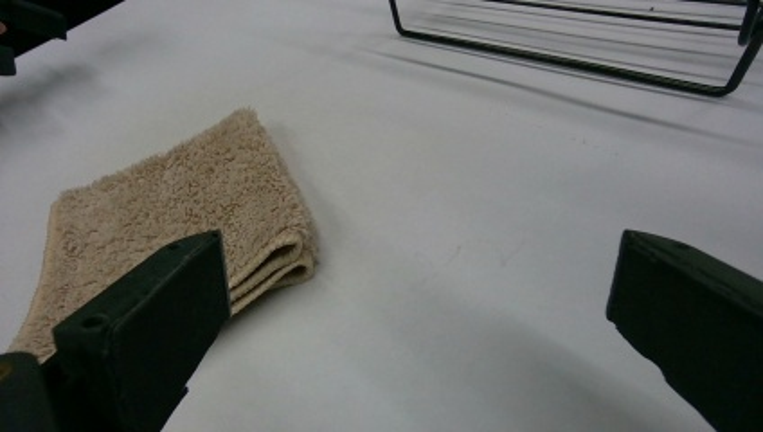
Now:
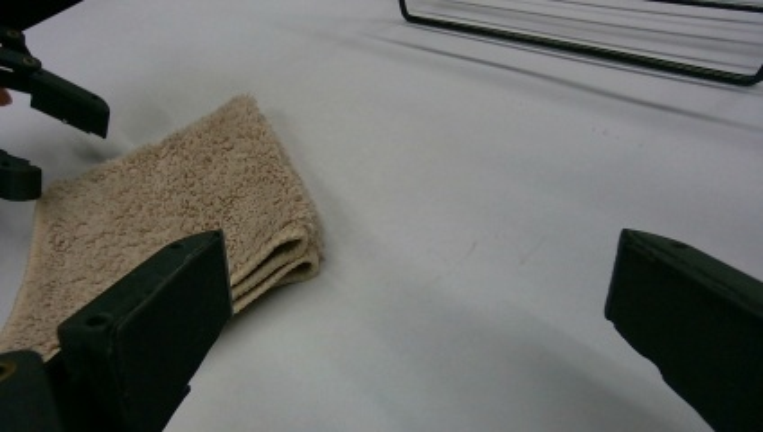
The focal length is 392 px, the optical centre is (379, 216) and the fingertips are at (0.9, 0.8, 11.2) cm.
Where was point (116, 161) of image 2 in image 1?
[125, 172]
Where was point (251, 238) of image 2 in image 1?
[249, 243]
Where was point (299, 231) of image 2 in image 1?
[294, 236]
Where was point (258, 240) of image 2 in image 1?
[256, 245]
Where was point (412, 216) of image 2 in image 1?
[402, 222]
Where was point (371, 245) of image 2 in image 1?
[363, 250]
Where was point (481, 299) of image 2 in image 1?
[464, 300]
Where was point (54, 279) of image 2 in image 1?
[67, 283]
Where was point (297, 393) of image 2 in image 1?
[291, 387]
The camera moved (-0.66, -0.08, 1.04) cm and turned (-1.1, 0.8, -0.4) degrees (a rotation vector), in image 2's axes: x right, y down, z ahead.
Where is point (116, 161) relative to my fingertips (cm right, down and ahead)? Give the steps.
Match in image 1: (125, 172)
Lens distortion: small
Without the rotation = (125, 172) rotated by (1.1, -0.8, 0.4) degrees = (117, 162)
Parallax in x = 117 − 116 = 1 px, too small to triangulate
Depth by eye ≈ 21.8 cm
Right of the camera ≈ -14.8 cm
Down from the camera ≈ -3.1 cm
Offset = (right, down, depth) − fingertips = (-14.8, -3.1, 21.8) − (0.9, 0.8, 11.2) = (-15.7, -3.9, 10.6) cm
If I closed now, would that point be between the fingertips? no
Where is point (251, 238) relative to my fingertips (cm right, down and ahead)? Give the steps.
Match in image 1: (249, 243)
Lens distortion: small
Without the rotation = (249, 243) rotated by (1.1, -0.8, 0.4) degrees = (243, 235)
Parallax in x = 243 − 251 = -8 px, too small to triangulate
Depth by eye ≈ 15.7 cm
Right of the camera = (x − centre x) × depth / focal length = (251 − 379) × 15.7 / 392 = -5.1 cm
Down from the camera = (y − centre y) × depth / focal length = (238 − 216) × 15.7 / 392 = 0.9 cm
Offset = (right, down, depth) − fingertips = (-5.1, 0.9, 15.7) − (0.9, 0.8, 11.2) = (-6.0, 0.1, 4.5) cm
If I closed now, would that point be between the fingertips? no
